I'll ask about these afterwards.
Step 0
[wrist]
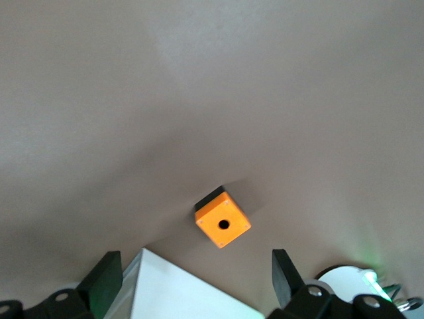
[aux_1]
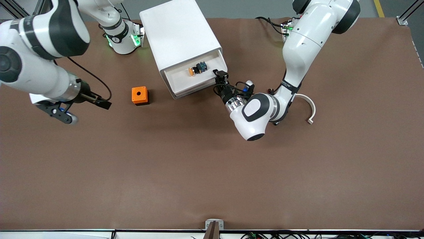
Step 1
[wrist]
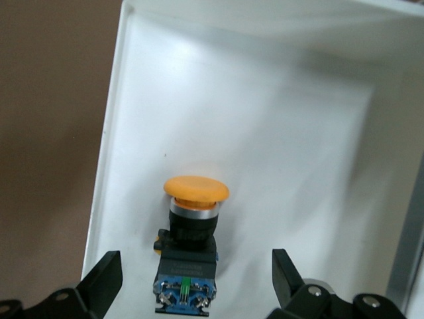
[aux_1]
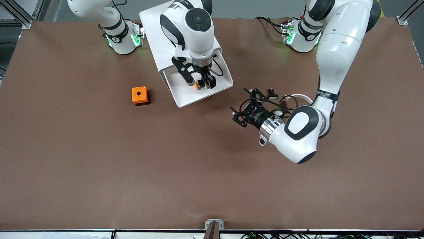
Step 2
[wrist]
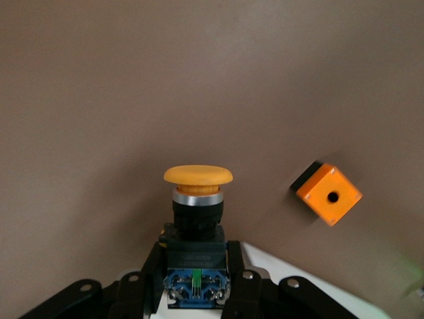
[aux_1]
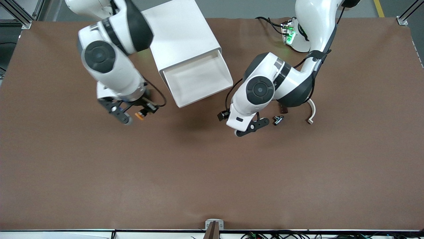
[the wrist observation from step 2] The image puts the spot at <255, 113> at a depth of 45.4 centimeters.
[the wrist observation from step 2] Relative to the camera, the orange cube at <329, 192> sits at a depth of 43.3 centimeters.
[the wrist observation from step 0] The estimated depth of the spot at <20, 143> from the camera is 44.1 centimeters.
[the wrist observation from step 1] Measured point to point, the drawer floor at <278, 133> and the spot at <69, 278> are 18.1 centimeters apart.
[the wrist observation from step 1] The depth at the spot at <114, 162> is 16.6 centimeters.
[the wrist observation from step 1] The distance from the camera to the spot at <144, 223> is 17.3 centimeters.
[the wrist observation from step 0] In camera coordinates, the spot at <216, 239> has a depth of 48.1 centimeters.
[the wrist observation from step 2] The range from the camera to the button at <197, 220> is 14.2 centimeters.
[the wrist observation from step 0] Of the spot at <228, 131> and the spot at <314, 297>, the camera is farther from the spot at <228, 131>.
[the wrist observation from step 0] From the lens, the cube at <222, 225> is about 48.0 centimeters away.
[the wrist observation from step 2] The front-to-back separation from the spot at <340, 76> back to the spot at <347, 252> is 7.3 centimeters.
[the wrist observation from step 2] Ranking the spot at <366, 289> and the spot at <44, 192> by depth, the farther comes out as the spot at <366, 289>.
